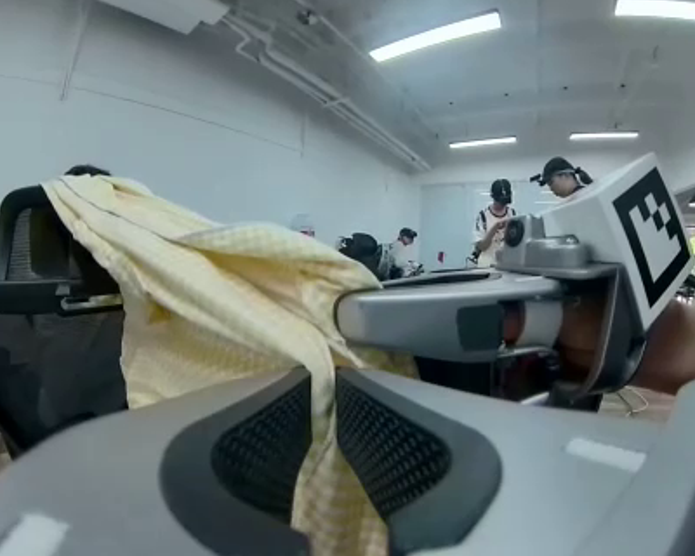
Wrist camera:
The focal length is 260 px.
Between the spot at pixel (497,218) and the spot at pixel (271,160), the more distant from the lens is the spot at pixel (271,160).
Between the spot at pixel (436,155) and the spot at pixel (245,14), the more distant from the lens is the spot at pixel (436,155).
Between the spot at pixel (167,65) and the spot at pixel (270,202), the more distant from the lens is the spot at pixel (270,202).
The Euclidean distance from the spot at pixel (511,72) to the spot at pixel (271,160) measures 3.99 m.
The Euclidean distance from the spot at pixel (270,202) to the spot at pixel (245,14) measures 1.99 m.
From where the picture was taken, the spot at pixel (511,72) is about 3.05 m away.
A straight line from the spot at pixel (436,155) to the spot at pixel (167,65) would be 5.61 m long.
